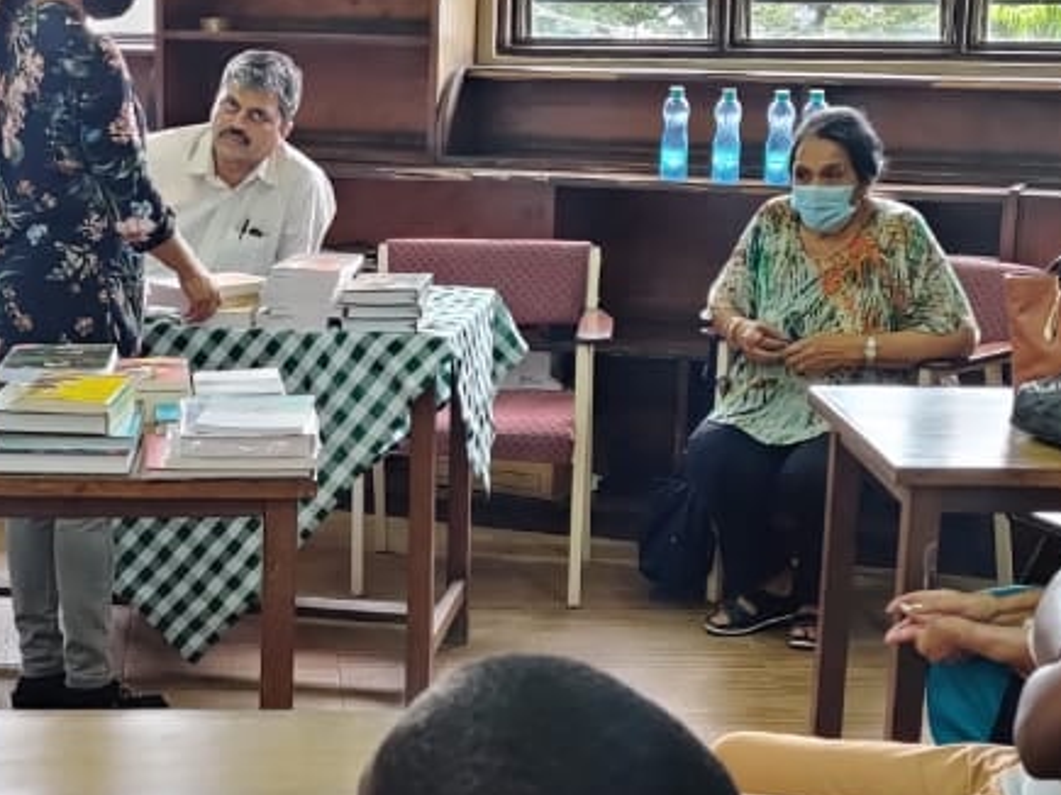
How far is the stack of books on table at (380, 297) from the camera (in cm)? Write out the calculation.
Edges: (340, 298), (424, 303)
Actual span ≈ 16.8 cm
Span in pixels = sqrt((424 - 340)^2 + (303 - 298)^2) = 84 px
Focal length ≈ 2190 px
Depth = focal length * actual span / span in pixels = 2190 * 16.8 / 84 = 438.0 cm
